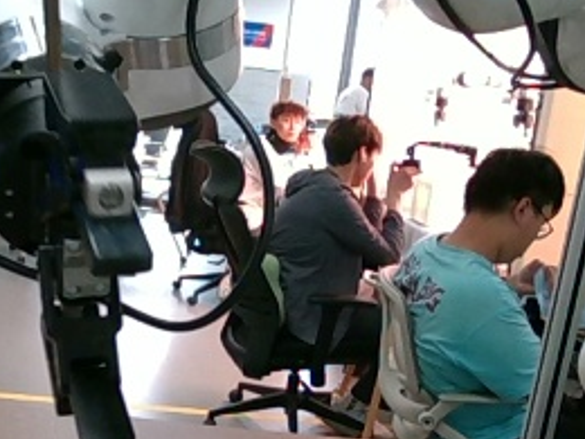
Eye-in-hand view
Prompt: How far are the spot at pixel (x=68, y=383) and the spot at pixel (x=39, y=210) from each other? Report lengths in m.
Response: 0.085

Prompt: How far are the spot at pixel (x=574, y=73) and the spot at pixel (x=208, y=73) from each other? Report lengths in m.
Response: 0.294

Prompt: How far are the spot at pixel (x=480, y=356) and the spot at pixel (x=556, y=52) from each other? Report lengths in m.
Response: 1.703

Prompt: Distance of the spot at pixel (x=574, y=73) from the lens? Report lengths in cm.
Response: 65.5

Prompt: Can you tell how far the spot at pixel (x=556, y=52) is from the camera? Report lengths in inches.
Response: 25.5

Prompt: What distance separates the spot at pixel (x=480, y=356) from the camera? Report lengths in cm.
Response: 226.1

